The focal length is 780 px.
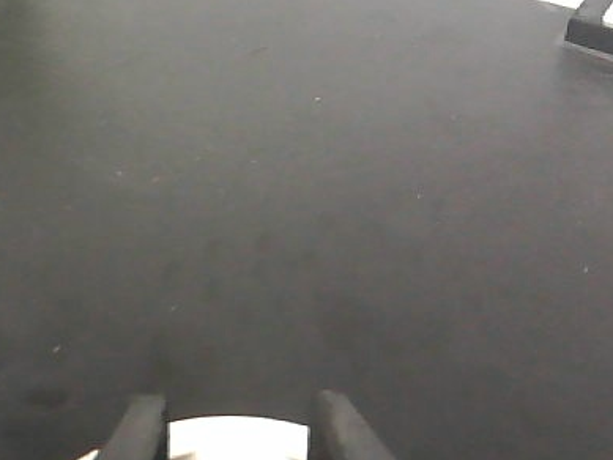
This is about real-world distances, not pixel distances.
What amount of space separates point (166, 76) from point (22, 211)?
9.25 inches

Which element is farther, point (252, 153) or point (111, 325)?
point (252, 153)

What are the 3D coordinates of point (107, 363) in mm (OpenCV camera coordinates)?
(-108, 73, 413)

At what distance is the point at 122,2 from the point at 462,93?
0.40 meters

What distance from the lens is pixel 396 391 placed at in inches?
15.97

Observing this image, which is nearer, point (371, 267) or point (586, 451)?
point (586, 451)

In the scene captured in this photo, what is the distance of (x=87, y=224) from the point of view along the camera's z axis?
517 millimetres

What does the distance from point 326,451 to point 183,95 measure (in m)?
0.61

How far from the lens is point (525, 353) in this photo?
43.3cm

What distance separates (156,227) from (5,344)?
13.5 centimetres

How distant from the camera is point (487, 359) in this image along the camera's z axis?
1.405 ft

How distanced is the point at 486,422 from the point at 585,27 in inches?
19.97

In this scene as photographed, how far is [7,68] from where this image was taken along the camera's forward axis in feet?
2.34

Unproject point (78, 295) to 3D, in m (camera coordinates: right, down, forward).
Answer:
(-0.138, 0.039, 0.457)

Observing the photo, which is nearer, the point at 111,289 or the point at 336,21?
the point at 111,289

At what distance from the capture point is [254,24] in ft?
2.69

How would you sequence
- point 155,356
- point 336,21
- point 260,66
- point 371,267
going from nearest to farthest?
1. point 155,356
2. point 371,267
3. point 260,66
4. point 336,21

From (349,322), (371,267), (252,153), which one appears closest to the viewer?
(349,322)

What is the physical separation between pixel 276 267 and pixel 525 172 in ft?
0.71

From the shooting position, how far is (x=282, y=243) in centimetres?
50.7

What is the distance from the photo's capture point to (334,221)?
53.1 cm

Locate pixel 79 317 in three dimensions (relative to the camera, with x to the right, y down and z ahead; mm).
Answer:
(-132, 51, 440)

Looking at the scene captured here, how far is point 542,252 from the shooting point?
1.676 ft
